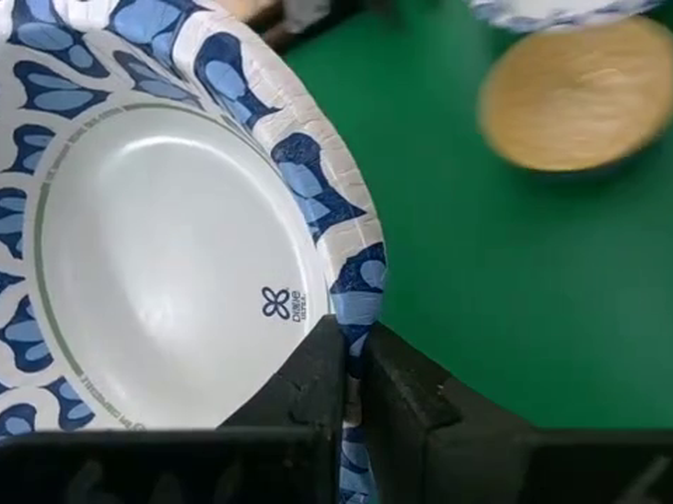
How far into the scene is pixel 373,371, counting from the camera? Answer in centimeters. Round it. Pixel 373,371 sits about 8 cm away.
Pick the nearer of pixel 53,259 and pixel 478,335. Going with pixel 53,259.
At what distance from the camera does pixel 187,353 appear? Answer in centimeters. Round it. Roughly 16 cm.
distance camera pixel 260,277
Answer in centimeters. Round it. It's about 14 cm away.
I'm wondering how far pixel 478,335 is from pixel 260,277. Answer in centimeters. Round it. My estimate is 28 cm.
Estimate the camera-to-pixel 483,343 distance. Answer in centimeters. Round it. Pixel 483,343 sits about 37 cm away.
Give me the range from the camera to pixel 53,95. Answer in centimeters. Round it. It's roughly 14 cm from the lens.
